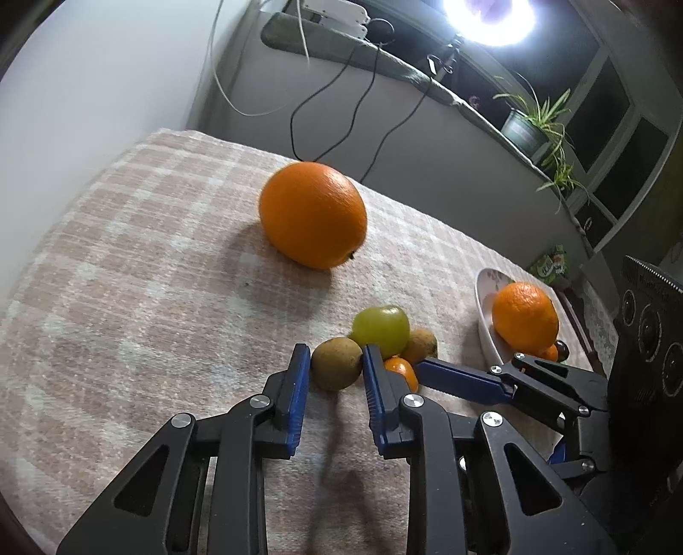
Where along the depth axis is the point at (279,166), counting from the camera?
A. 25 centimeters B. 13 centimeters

A

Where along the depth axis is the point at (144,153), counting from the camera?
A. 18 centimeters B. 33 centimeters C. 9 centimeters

A

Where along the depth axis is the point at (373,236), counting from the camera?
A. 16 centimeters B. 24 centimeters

B

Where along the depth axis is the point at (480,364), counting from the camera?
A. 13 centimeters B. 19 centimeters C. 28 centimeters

B

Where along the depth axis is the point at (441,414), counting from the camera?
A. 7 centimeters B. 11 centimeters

A

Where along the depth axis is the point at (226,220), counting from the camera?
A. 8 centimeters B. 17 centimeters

B

